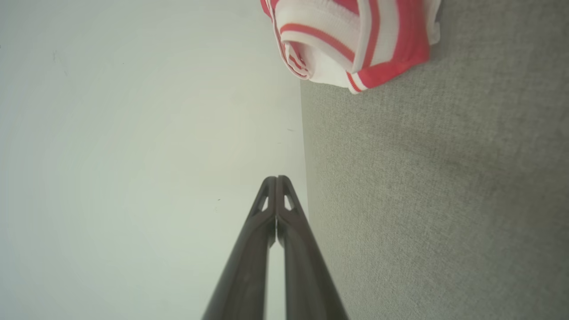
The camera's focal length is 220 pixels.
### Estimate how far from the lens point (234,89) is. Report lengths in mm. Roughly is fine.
495

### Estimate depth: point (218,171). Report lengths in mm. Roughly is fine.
564

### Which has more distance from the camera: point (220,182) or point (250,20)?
point (220,182)

